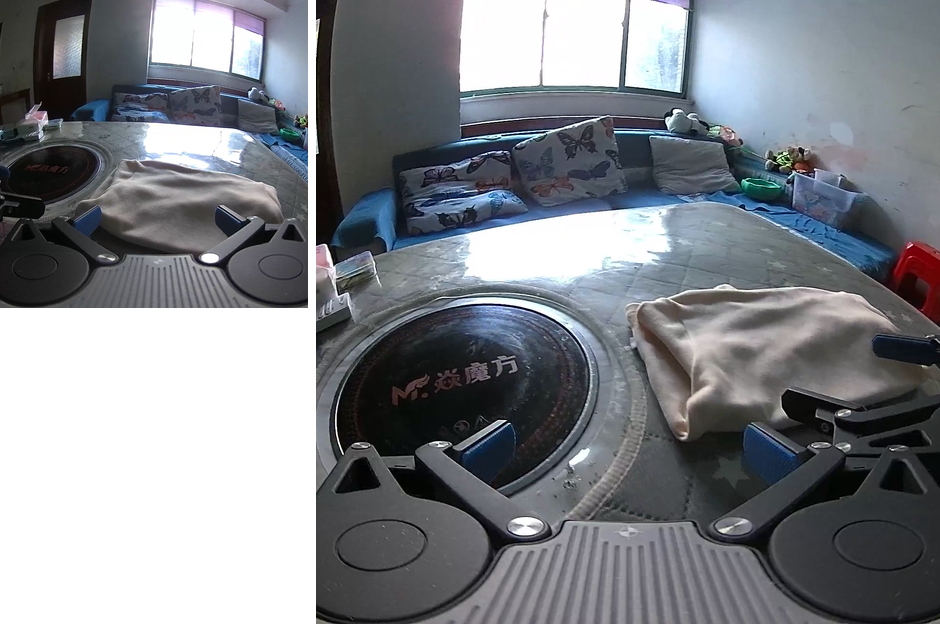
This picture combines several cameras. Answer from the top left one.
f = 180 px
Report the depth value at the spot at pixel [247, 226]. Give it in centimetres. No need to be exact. Depth: 7 centimetres.
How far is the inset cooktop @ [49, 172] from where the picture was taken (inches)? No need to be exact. It's roughly 12 inches from the lens.
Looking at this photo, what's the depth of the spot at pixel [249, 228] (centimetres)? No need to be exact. The camera is 7 centimetres from the spot at pixel [249, 228].
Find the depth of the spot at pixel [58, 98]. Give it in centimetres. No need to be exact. 227 centimetres, roughly.
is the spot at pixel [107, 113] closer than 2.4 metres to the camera yes
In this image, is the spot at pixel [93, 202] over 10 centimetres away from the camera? yes
